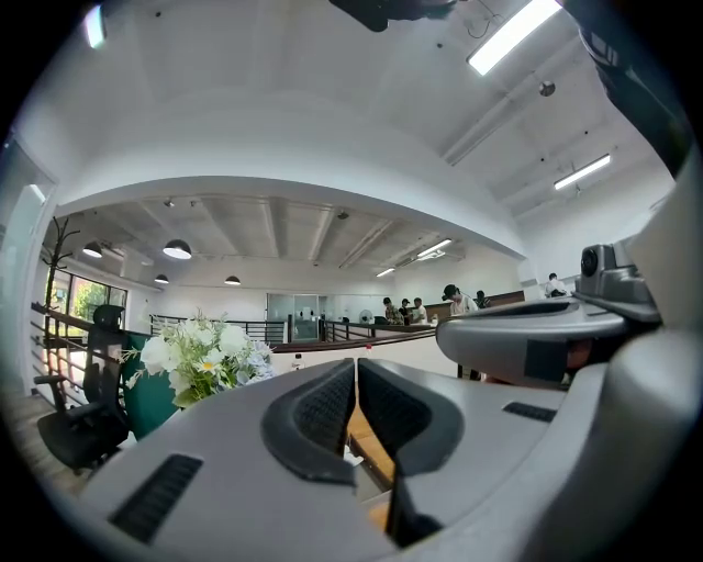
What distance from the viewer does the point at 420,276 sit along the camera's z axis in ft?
18.822

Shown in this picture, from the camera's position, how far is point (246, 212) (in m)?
3.473

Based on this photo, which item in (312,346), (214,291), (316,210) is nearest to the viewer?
(312,346)

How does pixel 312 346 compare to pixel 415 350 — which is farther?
pixel 415 350

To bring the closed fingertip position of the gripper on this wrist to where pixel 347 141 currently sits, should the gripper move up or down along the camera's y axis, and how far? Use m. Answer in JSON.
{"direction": "up", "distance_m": 1.484}

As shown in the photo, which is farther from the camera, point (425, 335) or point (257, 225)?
point (257, 225)

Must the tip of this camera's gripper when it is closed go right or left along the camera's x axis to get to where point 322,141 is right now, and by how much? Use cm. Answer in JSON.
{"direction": "left", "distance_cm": 28.6}

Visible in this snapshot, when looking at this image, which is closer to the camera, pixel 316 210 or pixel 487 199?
pixel 487 199

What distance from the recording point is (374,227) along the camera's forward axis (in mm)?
4409

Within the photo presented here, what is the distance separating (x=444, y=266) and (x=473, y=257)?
0.999 m

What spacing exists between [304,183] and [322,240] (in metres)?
3.918

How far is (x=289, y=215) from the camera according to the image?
3.851 meters

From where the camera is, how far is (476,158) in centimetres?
199.0

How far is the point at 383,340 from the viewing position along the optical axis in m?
1.045

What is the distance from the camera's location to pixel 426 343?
3.604 ft

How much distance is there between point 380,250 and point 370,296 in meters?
1.807

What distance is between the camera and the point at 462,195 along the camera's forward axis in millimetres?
1984

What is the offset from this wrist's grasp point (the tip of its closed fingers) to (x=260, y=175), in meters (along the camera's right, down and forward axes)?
(-0.675, -0.824, 0.907)

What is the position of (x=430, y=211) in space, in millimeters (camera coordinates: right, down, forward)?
(820, -711, 1565)

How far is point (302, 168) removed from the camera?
115.4 cm

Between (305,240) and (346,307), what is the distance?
269.5 centimetres

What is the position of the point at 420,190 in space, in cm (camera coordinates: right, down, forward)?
(75.0, -97.2, 160.8)

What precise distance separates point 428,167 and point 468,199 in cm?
80.4

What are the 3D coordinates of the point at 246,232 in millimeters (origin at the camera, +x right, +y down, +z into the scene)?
(-3035, -1370, 4253)

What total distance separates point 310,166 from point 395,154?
3.633 feet

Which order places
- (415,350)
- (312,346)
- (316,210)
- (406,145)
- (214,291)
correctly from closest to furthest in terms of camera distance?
(312,346), (415,350), (406,145), (316,210), (214,291)

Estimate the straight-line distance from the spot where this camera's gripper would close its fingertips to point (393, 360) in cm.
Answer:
103.7
